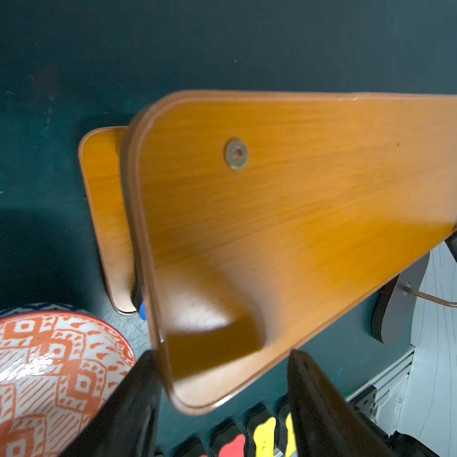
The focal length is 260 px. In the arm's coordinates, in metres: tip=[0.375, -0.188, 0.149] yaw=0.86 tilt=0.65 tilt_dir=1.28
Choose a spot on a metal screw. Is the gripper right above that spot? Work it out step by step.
Metal screw: pixel (236, 151)
Where the gripper would land: (226, 366)
Offset right in the picture ~ 0.000 m
Offset up in the picture ~ 0.072 m
Picture right, in the arm's axes = (cos(yaw), sin(yaw)) = (cos(0.86), sin(0.86)) = (0.652, 0.758)
Picture up, in the arm's axes = (-sin(yaw), cos(yaw)) = (-0.758, 0.652)
Move = offset right * picture right + offset up * picture up = 0.000 * (0.652, 0.758) + 0.072 * (-0.758, 0.652) = (-0.055, 0.047) m
New position = tip + move = (0.375, -0.188) + (-0.055, 0.047) = (0.320, -0.141) m
Length of the move = sqrt((-0.055)**2 + 0.047**2) = 0.072 m
Lined up (within 0.02 m)? 0.072 >= 0.02, so no
